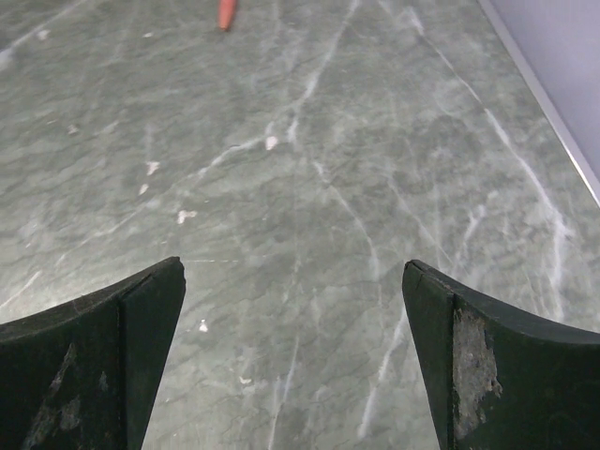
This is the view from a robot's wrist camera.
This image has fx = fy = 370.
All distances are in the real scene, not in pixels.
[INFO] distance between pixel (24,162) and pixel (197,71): 5 inches.
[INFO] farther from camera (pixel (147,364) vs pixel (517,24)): Pixel (517,24).
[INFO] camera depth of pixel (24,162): 9 inches.
